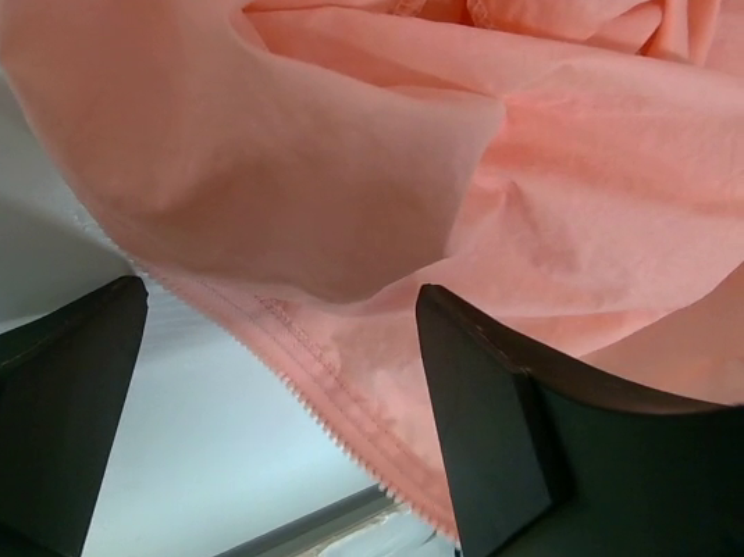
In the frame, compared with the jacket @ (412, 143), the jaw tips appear lower.
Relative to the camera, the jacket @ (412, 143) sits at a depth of 10.8 centimeters.
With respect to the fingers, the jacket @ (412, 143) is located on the right.
